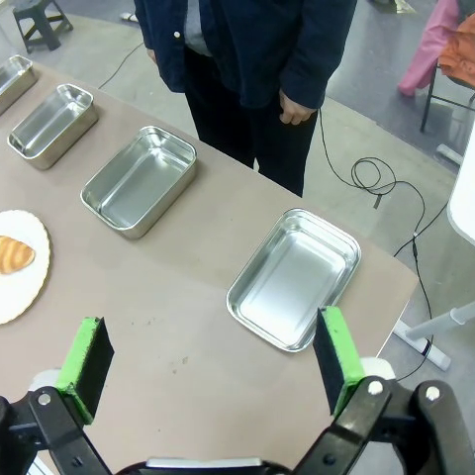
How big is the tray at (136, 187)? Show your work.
Actual span ≈ 18.9 cm
Edge pixels: (104, 221), (178, 137)
Span in the image = √((178 - 104)² + (221 - 137)²) = 112 px
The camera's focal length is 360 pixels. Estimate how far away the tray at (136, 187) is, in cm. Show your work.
Distance = focal length × actual span / span in the image = 360 × 18.9 / 112 = 60.7 cm
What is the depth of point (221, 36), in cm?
57.2
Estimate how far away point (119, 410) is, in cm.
47.8
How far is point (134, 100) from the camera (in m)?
1.974
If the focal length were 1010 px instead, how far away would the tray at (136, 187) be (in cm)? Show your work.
Distance = focal length × actual span / span in the image = 1010 × 18.9 / 112 = 170.4 cm
